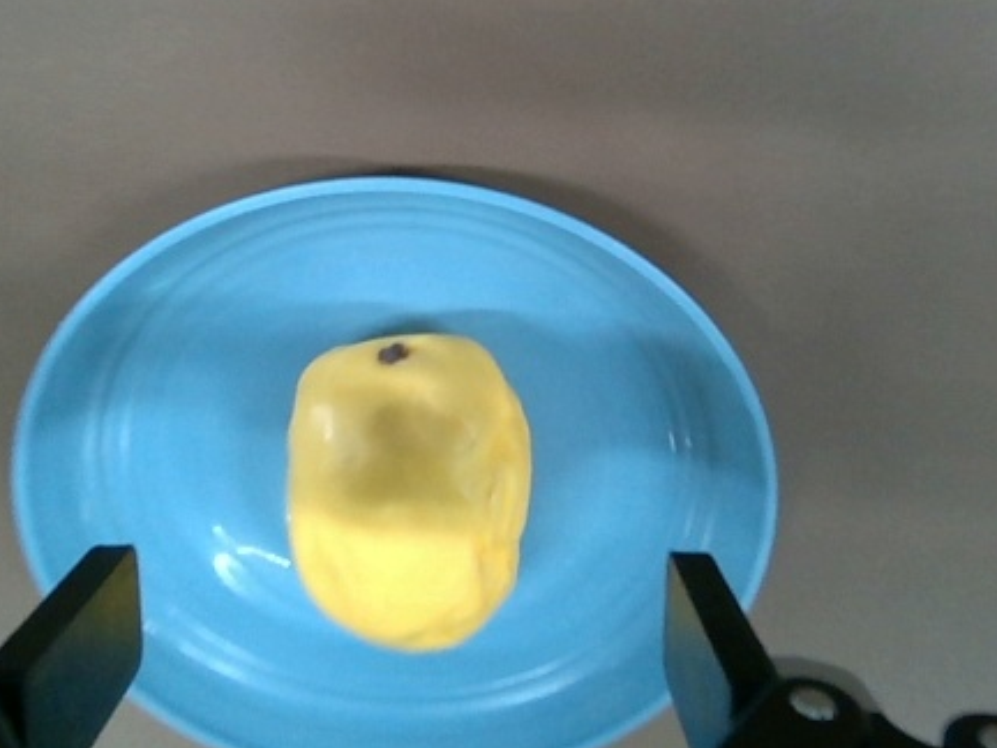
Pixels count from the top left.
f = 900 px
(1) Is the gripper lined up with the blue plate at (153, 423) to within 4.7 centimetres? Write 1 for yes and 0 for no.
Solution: 0
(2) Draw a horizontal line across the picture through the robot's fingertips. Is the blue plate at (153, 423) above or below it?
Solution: above
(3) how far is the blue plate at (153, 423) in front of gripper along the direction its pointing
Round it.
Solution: 7 centimetres
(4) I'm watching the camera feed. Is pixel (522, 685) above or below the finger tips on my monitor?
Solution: below
